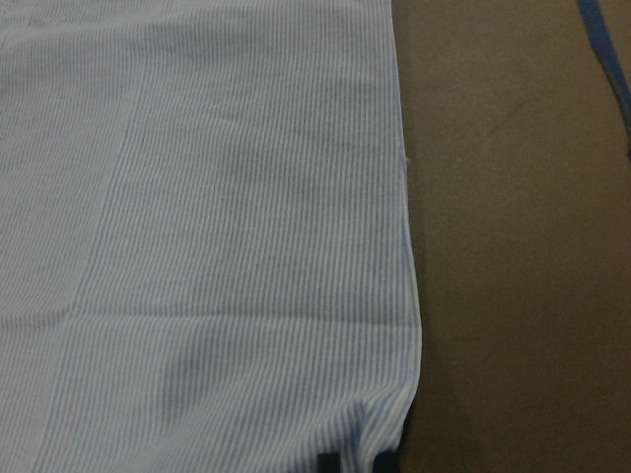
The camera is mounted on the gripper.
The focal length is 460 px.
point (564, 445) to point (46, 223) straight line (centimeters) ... 26
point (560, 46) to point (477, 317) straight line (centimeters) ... 15
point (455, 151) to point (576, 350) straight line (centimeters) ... 10
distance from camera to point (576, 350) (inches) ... 7
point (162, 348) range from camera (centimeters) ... 20
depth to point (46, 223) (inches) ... 9
